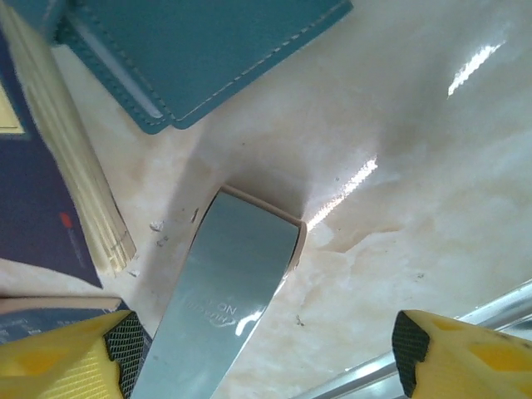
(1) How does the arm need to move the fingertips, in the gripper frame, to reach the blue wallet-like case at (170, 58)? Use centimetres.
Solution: 2.9 left, 6.9 up and 3.9 forward
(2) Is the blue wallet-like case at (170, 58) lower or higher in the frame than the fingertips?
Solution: higher
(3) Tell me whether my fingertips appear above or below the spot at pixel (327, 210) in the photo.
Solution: below
